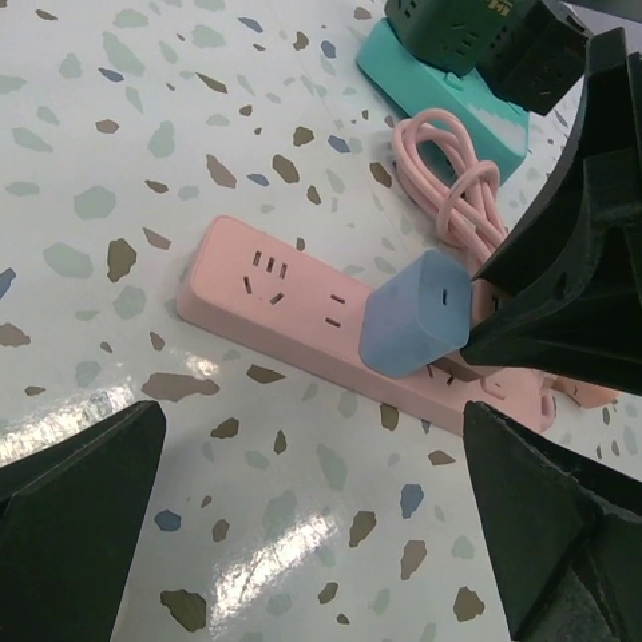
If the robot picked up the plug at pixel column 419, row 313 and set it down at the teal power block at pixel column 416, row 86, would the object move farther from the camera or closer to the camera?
farther
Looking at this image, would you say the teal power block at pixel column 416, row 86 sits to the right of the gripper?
yep
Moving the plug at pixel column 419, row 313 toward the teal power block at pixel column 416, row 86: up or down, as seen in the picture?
up
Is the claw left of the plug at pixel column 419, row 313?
yep
